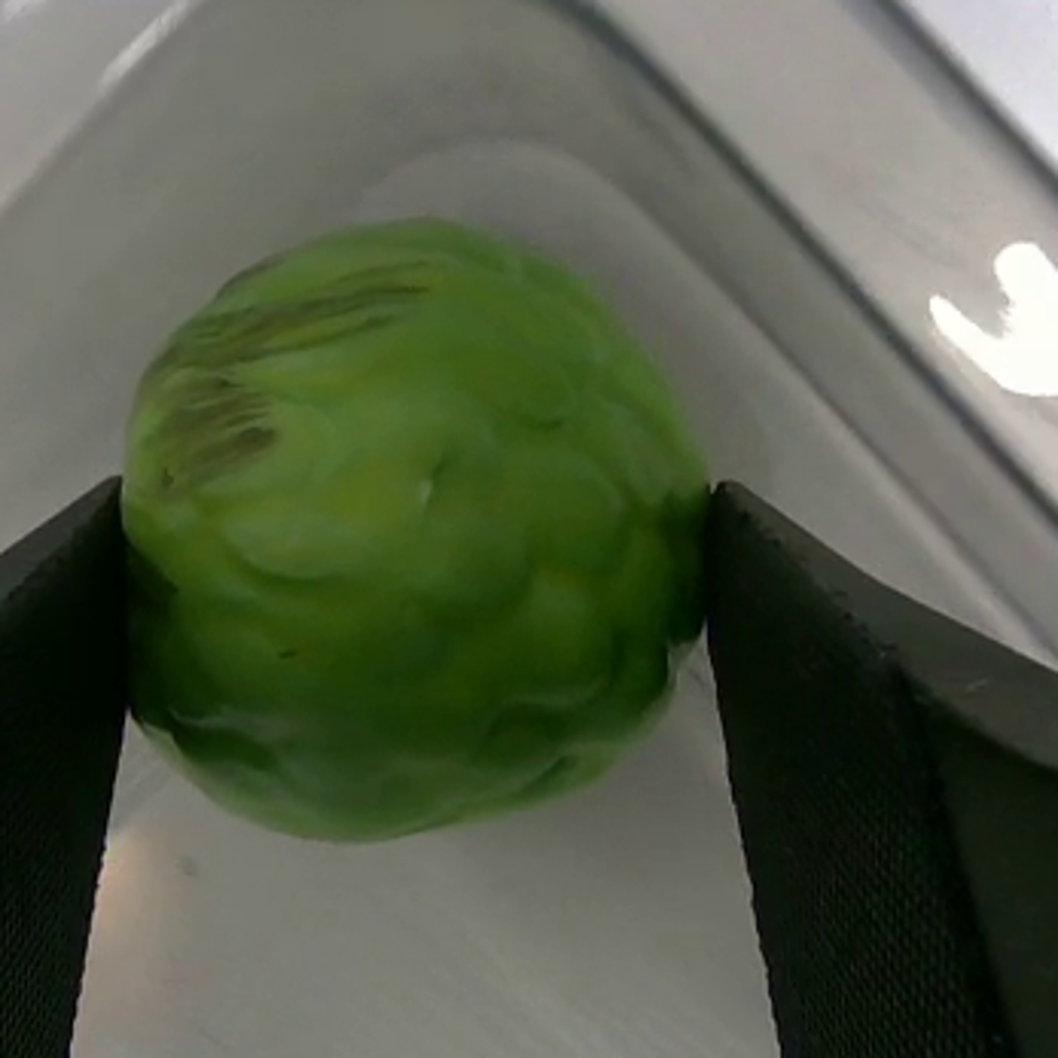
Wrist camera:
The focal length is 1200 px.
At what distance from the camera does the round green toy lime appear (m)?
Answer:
Estimated at 0.117 m.
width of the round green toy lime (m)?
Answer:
I'd estimate 0.065 m.
